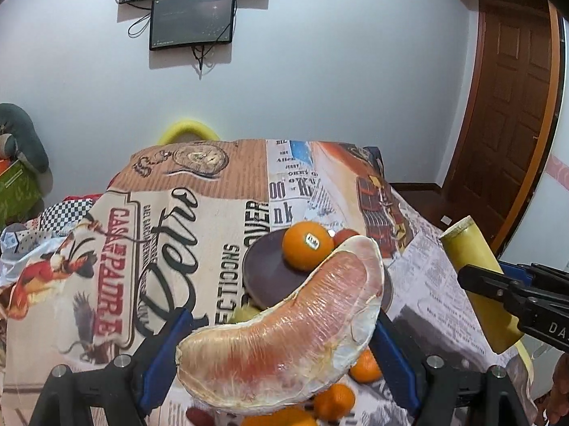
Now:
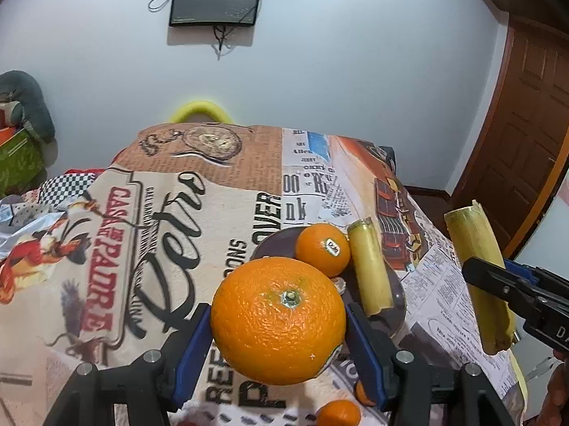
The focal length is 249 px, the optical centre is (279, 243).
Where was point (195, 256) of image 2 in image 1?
[193, 262]
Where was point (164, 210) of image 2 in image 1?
[162, 224]
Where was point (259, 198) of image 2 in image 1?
[248, 206]
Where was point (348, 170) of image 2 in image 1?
[331, 172]
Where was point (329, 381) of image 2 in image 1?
hidden
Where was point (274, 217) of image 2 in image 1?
[263, 221]
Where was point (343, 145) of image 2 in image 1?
[325, 149]
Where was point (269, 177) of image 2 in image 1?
[256, 186]
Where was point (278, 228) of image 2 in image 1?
[267, 231]
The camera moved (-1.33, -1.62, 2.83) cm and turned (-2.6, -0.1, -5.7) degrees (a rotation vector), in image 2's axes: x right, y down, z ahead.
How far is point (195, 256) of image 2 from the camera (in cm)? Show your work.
In image 1: (193, 262)
Lens distortion: small
Corrected for the turn = (193, 262) rotated by (2.6, 0.1, 5.7) degrees = (193, 242)
Parallax in y = 242 - 256 = -14 px
Pixels from centre = 242 - 243 = -1 px
Depth = (focal length * move down - pixels from centre * move ahead) / parallax = (249 * (-1.62) - (-1) * 2.83) / (-14) = (-403.38 - (-2.83)) / (-14) = -400.55 / (-14) = 28.6 cm
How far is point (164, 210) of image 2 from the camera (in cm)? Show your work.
In image 1: (162, 224)
Lens distortion: too large to triangulate
Depth: about 32.2 cm
